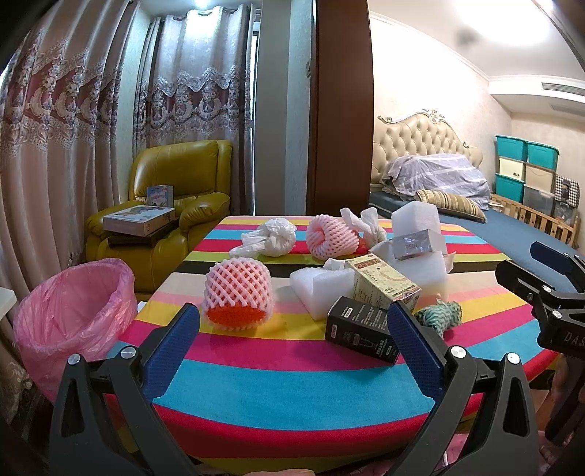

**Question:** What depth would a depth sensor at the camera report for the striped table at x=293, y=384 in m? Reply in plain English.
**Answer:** From the lens, the striped table at x=293, y=384 is about 0.180 meters away.

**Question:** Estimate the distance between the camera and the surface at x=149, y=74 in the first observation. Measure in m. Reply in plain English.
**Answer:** The distance between the camera and the surface at x=149, y=74 in the first observation comes out to 1.260 meters.

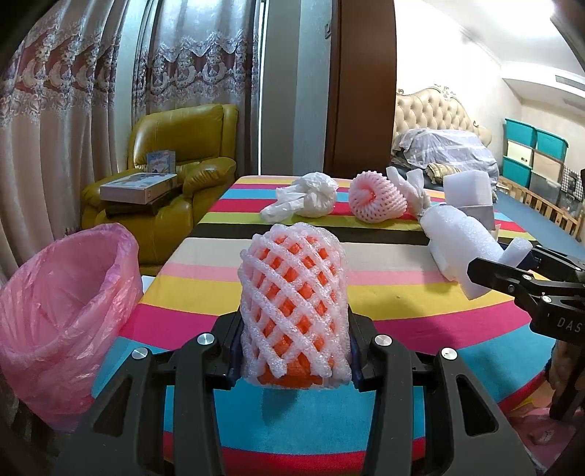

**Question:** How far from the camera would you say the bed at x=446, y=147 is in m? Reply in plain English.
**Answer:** In camera coordinates, the bed at x=446, y=147 has a depth of 1.473 meters.

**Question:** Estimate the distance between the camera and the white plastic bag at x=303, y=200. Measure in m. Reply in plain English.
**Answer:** The camera sees the white plastic bag at x=303, y=200 at a depth of 0.325 meters.

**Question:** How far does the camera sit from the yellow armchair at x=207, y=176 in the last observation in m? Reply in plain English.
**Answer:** The distance between the lens and the yellow armchair at x=207, y=176 in the last observation is 0.913 meters.

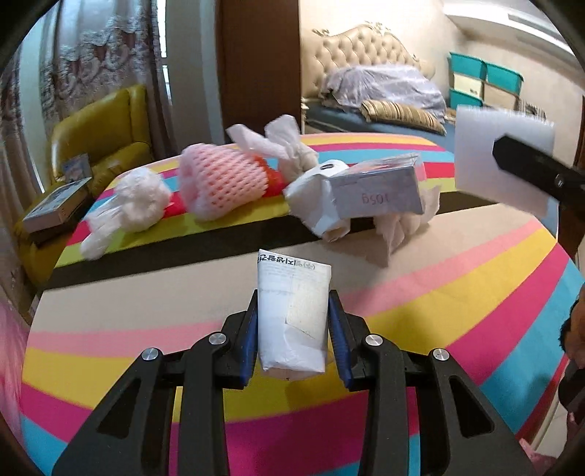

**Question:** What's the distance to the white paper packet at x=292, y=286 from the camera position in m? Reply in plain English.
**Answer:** Looking through the camera, the white paper packet at x=292, y=286 is about 0.110 meters away.

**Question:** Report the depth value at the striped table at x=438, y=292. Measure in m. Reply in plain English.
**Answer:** The striped table at x=438, y=292 has a depth from the camera of 0.150 meters.

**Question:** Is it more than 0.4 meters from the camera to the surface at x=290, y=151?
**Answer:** No

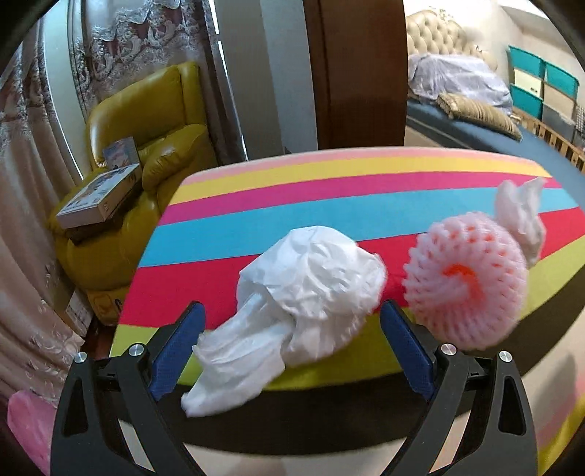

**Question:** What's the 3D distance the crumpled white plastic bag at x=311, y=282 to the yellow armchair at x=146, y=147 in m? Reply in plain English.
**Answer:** The distance separating the crumpled white plastic bag at x=311, y=282 and the yellow armchair at x=146, y=147 is roughly 1.307 meters.

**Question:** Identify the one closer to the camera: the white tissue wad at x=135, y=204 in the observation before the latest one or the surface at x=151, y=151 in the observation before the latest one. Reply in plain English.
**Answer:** Of the surface at x=151, y=151 in the observation before the latest one and the white tissue wad at x=135, y=204 in the observation before the latest one, the one nearer the lens is the white tissue wad at x=135, y=204 in the observation before the latest one.

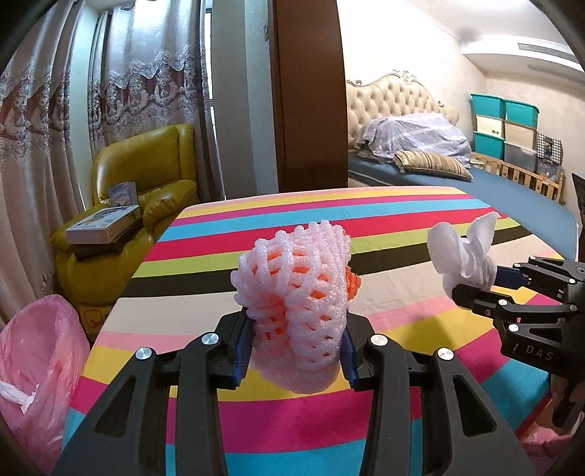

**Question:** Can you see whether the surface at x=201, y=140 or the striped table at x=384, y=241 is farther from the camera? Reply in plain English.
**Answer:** Measured from the camera, the farther of the surface at x=201, y=140 and the striped table at x=384, y=241 is the surface at x=201, y=140.

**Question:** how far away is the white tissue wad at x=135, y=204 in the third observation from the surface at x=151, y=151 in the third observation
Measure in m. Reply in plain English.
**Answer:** The surface at x=151, y=151 in the third observation and the white tissue wad at x=135, y=204 in the third observation sit about 1.512 meters from each other.

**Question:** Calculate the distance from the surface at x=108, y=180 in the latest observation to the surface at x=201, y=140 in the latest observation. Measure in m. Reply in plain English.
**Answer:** As the crow flies, the surface at x=108, y=180 in the latest observation to the surface at x=201, y=140 in the latest observation is 0.766 meters.

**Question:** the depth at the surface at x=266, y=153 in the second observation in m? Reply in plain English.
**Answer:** The surface at x=266, y=153 in the second observation lies at roughly 1.537 meters from the camera.

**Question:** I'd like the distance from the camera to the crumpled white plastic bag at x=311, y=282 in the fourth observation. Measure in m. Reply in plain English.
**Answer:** The crumpled white plastic bag at x=311, y=282 in the fourth observation is at a depth of 0.095 meters.

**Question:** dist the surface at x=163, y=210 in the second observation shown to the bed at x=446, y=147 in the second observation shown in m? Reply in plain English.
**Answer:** As the crow flies, the surface at x=163, y=210 in the second observation shown to the bed at x=446, y=147 in the second observation shown is 2.080 meters.

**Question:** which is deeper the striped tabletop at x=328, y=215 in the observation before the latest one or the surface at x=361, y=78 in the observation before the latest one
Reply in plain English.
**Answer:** Comparing how far the striped tabletop at x=328, y=215 in the observation before the latest one and the surface at x=361, y=78 in the observation before the latest one are from the camera, the farther is the surface at x=361, y=78 in the observation before the latest one.

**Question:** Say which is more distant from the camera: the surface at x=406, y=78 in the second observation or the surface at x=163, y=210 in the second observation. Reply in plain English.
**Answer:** Comparing how far the surface at x=406, y=78 in the second observation and the surface at x=163, y=210 in the second observation are from the camera, the farther is the surface at x=406, y=78 in the second observation.

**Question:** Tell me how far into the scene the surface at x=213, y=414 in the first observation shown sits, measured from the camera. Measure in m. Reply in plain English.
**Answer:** Along the camera's viewing axis, the surface at x=213, y=414 in the first observation shown is 0.141 meters out.

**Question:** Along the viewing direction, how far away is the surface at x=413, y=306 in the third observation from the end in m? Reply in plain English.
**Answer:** The surface at x=413, y=306 in the third observation from the end is at a depth of 0.144 meters.

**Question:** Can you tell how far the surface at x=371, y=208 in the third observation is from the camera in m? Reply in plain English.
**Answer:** Seen from the camera, the surface at x=371, y=208 in the third observation lies at a depth of 0.148 meters.

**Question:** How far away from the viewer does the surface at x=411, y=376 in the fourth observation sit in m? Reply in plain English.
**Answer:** The distance between the camera and the surface at x=411, y=376 in the fourth observation comes out to 0.070 meters.

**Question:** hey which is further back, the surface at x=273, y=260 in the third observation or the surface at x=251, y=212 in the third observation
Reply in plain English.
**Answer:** For the surface at x=273, y=260 in the third observation versus the surface at x=251, y=212 in the third observation, the deeper object is the surface at x=251, y=212 in the third observation.

